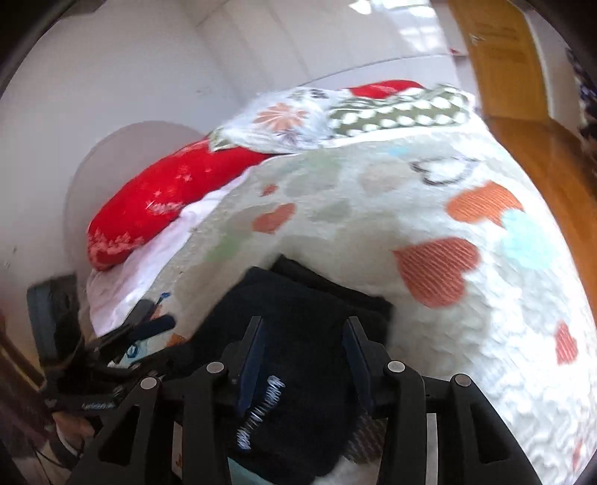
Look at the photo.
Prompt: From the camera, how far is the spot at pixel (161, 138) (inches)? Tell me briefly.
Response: 54.1 inches or so.

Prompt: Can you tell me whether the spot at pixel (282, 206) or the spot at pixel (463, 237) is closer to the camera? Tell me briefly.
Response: The spot at pixel (463, 237) is in front.

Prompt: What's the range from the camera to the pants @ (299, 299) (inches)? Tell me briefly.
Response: Depth: 8.1 inches.

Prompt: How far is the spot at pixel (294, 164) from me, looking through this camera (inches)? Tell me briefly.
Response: Its depth is about 22.6 inches.

